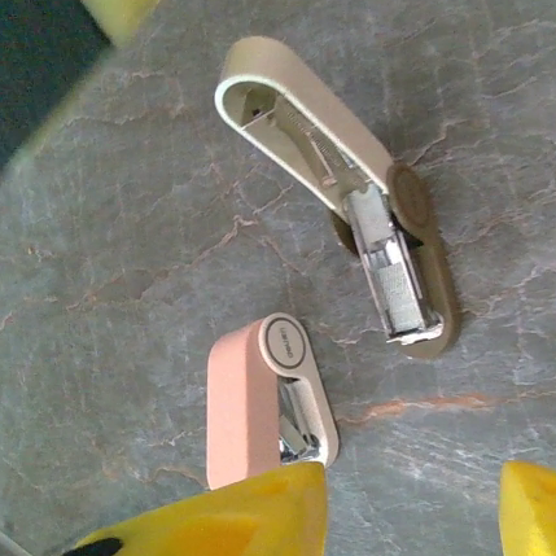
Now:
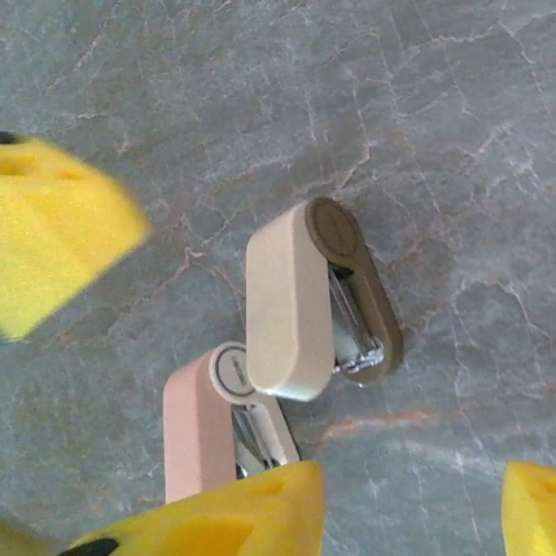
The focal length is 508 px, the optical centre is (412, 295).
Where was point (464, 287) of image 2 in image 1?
[535, 274]
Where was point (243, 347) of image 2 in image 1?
[292, 321]
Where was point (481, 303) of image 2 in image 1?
[551, 292]
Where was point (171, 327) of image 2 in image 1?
[211, 295]
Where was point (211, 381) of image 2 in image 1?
[261, 351]
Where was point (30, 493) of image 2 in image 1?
[39, 454]
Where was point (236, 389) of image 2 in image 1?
[283, 361]
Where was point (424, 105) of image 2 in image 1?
[510, 88]
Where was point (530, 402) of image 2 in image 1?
out of view
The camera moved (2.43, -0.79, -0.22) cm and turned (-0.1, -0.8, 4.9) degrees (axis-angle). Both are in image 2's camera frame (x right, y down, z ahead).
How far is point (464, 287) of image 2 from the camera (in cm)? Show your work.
In image 1: (535, 274)
Lens distortion: small
Without the rotation = (535, 274) rotated by (0.1, 0.8, -4.9) degrees = (540, 262)
Shift in x = 540 - 464 = 76 px
Pixels from centre = 540 - 412 = 128 px
Depth = (focal length * move right - pixels from centre * move ahead) / shift = (508 * 2.43 - 128 * (-0.22)) / 76 = (1234.44 - (-28.16)) / 76 = 1262.6 / 76 = 16.6 cm
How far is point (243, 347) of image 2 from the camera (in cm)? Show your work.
In image 1: (292, 321)
Lens distortion: small
Without the rotation = (292, 321) rotated by (0.1, 0.8, -4.9) degrees = (302, 330)
Shift in x = 302 - 243 = 59 px
Pixels from centre = 302 - 412 = -110 px
Depth = (focal length * move right - pixels from centre * move ahead) / shift = (508 * 2.43 - (-110) * (-0.22)) / 59 = (1234.44 - 24.2) / 59 = 1210.24 / 59 = 20.5 cm
